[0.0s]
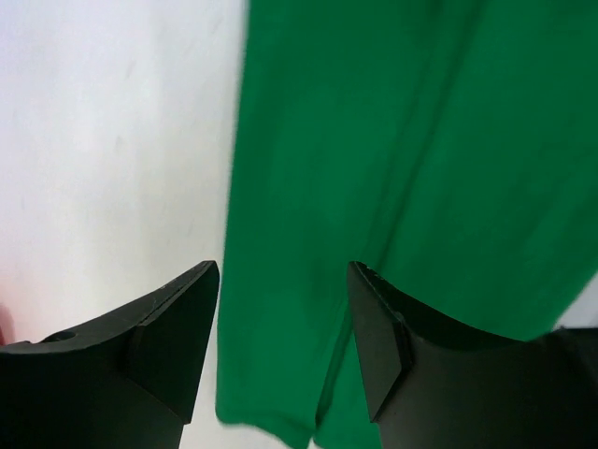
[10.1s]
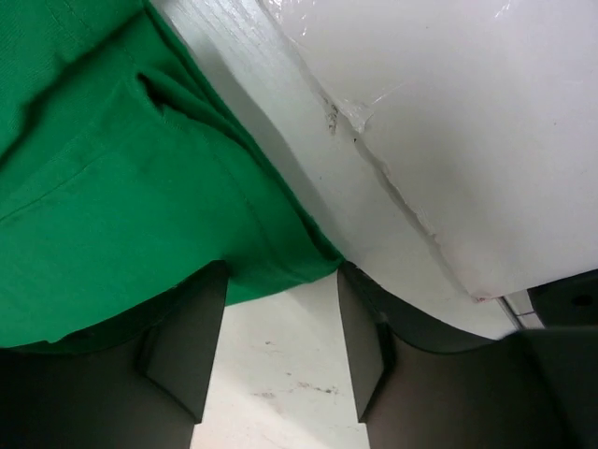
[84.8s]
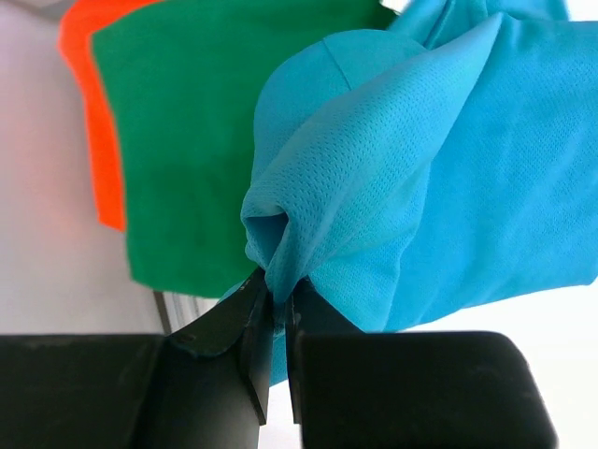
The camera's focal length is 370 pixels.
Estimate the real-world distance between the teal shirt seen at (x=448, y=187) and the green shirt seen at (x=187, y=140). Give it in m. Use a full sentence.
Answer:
The vector from the teal shirt seen at (x=448, y=187) to the green shirt seen at (x=187, y=140) has a length of 0.167m.
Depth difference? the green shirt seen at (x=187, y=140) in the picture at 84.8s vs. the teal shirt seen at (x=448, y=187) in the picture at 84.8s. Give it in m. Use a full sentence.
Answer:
Along the optical axis, the green shirt seen at (x=187, y=140) in the picture at 84.8s lies beyond the teal shirt seen at (x=448, y=187) in the picture at 84.8s by 0.059m.
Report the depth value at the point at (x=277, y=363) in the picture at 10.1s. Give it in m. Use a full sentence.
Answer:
The distance between the lens and the point at (x=277, y=363) in the picture at 10.1s is 0.215m.
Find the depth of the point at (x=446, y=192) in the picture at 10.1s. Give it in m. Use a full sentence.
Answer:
The estimated depth of the point at (x=446, y=192) in the picture at 10.1s from the camera is 0.114m.
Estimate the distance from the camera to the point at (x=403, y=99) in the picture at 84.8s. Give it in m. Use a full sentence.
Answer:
The point at (x=403, y=99) in the picture at 84.8s is at a depth of 0.121m.
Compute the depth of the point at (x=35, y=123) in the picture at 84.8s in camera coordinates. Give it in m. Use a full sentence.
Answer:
The camera sees the point at (x=35, y=123) in the picture at 84.8s at a depth of 0.296m.
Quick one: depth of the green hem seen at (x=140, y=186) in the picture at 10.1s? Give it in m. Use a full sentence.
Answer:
The camera is separated from the green hem seen at (x=140, y=186) in the picture at 10.1s by 0.143m.
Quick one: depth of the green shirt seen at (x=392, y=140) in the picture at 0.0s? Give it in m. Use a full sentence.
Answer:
The estimated depth of the green shirt seen at (x=392, y=140) in the picture at 0.0s from the camera is 0.205m.
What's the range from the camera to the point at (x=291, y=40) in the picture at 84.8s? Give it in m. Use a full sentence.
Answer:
The estimated depth of the point at (x=291, y=40) in the picture at 84.8s from the camera is 0.211m.
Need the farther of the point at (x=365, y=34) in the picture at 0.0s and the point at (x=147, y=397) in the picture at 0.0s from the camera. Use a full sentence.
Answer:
Of the point at (x=365, y=34) in the picture at 0.0s and the point at (x=147, y=397) in the picture at 0.0s, the more remote from the camera is the point at (x=365, y=34) in the picture at 0.0s.
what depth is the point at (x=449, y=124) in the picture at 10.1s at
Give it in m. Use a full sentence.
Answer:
In camera coordinates, the point at (x=449, y=124) in the picture at 10.1s has a depth of 0.100m.
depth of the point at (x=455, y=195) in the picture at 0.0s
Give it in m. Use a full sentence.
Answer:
The point at (x=455, y=195) in the picture at 0.0s sits 0.210m from the camera.
